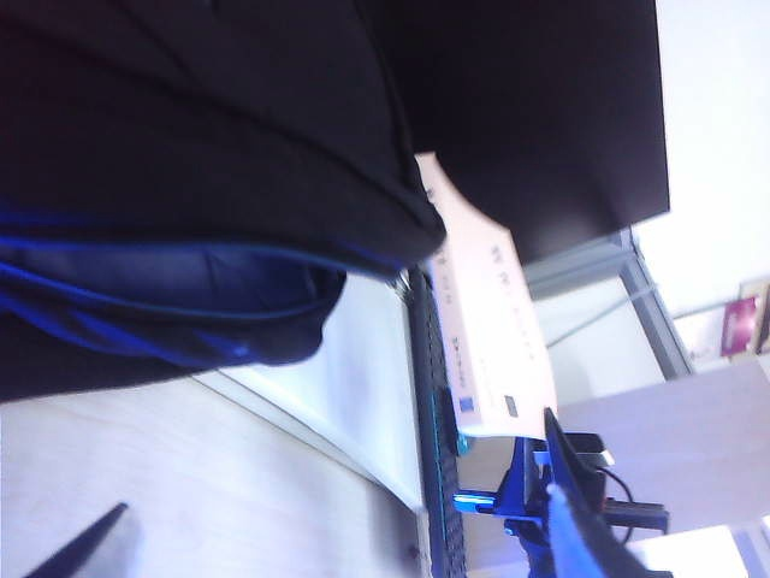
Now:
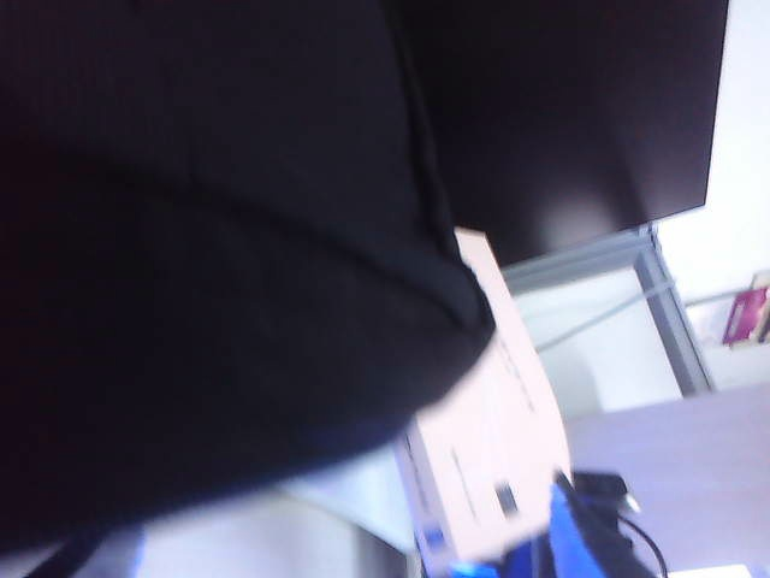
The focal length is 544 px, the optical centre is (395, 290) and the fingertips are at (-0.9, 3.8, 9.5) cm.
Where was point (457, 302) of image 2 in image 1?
[418, 213]
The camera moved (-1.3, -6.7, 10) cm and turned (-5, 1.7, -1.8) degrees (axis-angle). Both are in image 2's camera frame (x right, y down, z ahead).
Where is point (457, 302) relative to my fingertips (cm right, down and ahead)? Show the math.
Match in image 1: (418, 213)
Lens distortion: small
With the camera's turn undone = (418, 213) rotated by (5, -1.7, 1.8) degrees = (405, 164)
Shift in y = 164 - 302 = -138 px
Pixels from centre = 164 - 290 = -126 px
Depth = (focal length * move down - pixels from centre * move ahead) / shift = (544 * (-6.7) - (-126) * 10) / (-138) = (-3644.8 - (-1260)) / (-138) = -2384.8 / (-138) = 17.3 cm
Right of the camera = (x - centre x) * depth / focal length = (457 - 395) * 17.3 / 544 = 2.0 cm
Down from the camera = (y - centre y) * depth / focal length = (302 - 290) * 17.3 / 544 = 0.4 cm
Offset = (right, down, depth) - fingertips = (2.0, 0.4, 17.3) - (-0.9, 3.8, 9.5) = (2.9, -3.4, 7.8) cm
Between the fingers? no
